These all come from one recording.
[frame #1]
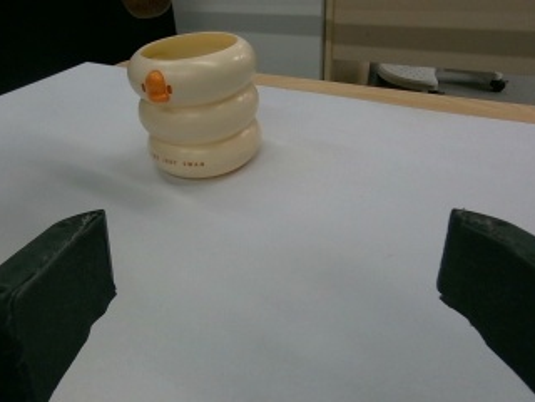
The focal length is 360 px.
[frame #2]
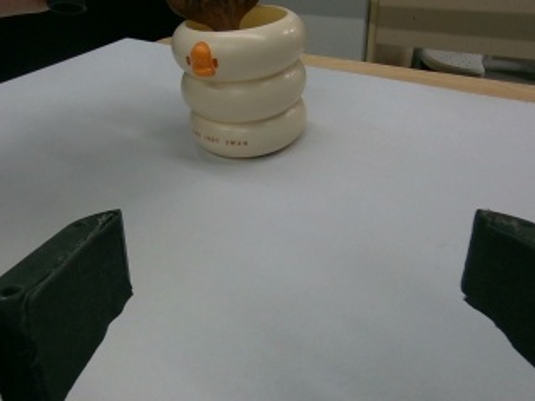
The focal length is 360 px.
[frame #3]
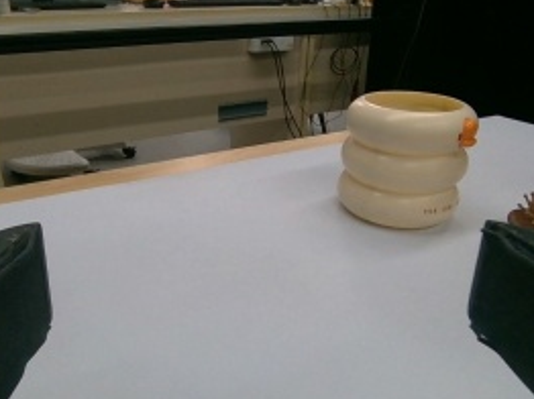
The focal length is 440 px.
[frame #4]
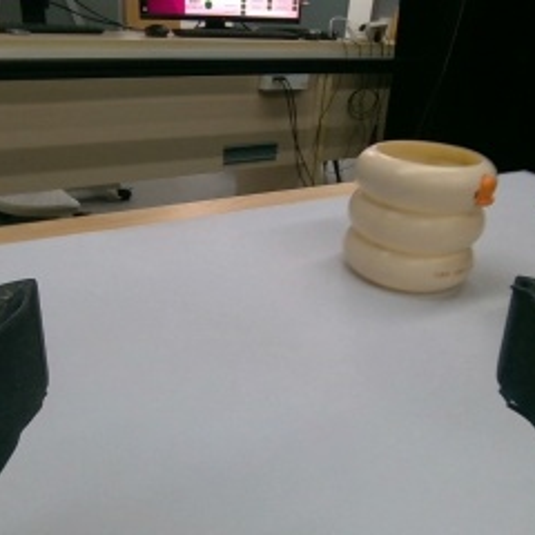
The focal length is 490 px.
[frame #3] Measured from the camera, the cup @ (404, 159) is 0.345 meters away.
